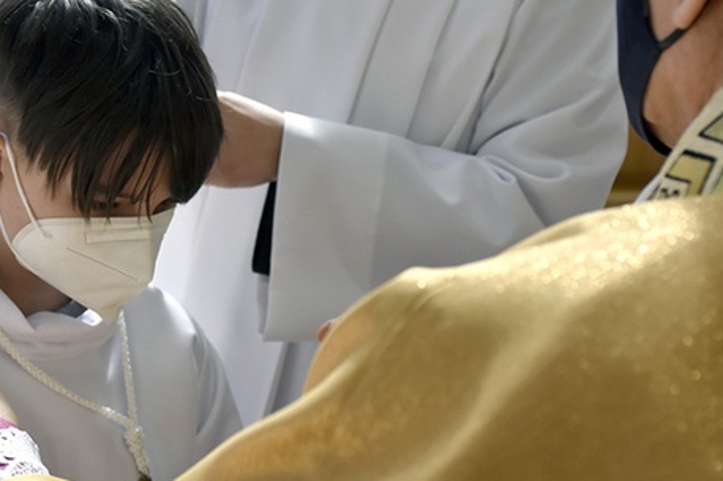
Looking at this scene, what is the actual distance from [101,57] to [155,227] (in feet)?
0.71

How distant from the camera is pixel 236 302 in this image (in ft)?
6.87

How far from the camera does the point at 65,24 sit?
4.98ft

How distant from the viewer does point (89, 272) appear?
156 cm

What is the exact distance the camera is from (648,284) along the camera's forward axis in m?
0.74

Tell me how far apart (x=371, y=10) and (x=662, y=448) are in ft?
4.71

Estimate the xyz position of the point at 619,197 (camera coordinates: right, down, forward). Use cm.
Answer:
(87, -14, 447)

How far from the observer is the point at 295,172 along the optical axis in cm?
187

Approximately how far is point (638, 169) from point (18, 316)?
3.70 metres

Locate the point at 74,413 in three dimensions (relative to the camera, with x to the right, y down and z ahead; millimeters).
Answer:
(-359, 218, 1629)

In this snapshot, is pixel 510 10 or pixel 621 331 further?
pixel 510 10

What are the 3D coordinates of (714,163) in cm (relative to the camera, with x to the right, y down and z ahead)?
(22, -5, 84)

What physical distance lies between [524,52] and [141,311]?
0.70m

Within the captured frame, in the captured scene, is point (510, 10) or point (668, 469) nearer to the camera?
point (668, 469)

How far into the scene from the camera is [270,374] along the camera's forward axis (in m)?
2.05

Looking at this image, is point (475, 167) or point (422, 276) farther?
point (475, 167)

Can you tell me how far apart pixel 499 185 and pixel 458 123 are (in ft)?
0.50

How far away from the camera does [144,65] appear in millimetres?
1529

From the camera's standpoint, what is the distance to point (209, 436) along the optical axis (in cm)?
178

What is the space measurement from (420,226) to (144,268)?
494 millimetres

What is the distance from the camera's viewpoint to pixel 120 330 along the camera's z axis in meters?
1.72
